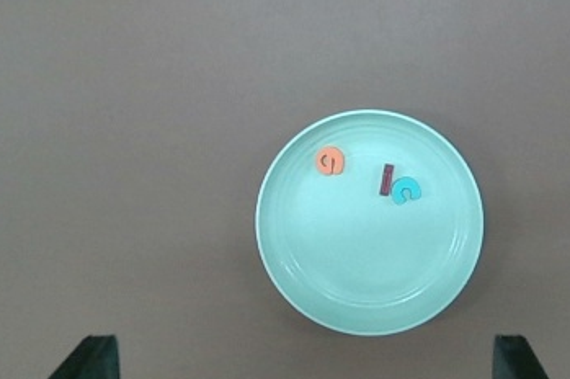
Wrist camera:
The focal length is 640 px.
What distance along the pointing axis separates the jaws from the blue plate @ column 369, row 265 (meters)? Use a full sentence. Measured along the approach axis, the fingertips are short of the blue plate @ column 369, row 265 by 0.393 m.
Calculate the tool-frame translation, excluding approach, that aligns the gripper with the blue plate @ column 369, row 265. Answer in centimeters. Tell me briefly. Go 2.9 cm right and 11.1 cm down.
